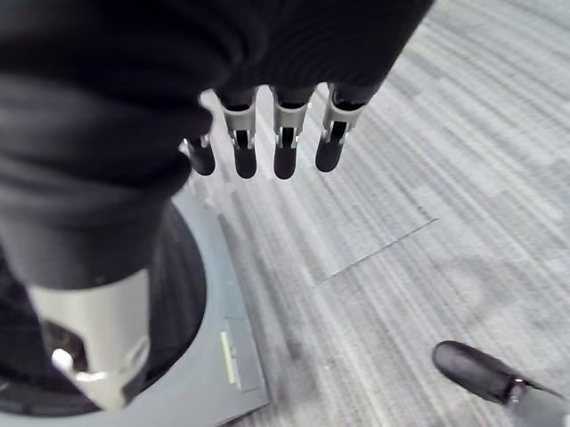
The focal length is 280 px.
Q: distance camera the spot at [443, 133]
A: 61.0 centimeters.
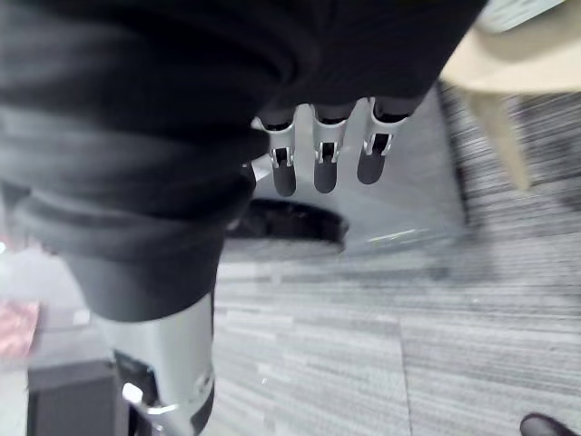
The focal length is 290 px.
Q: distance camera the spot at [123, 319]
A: 7.4 centimeters.
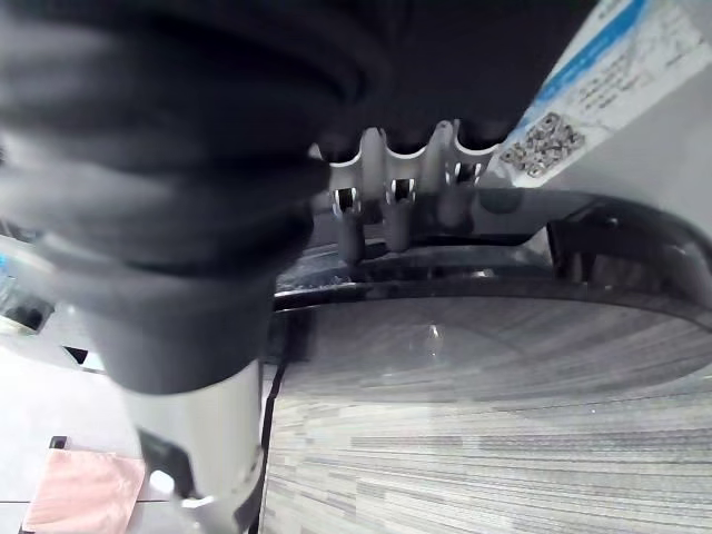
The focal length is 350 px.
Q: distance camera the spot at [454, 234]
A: 18.1 centimeters.
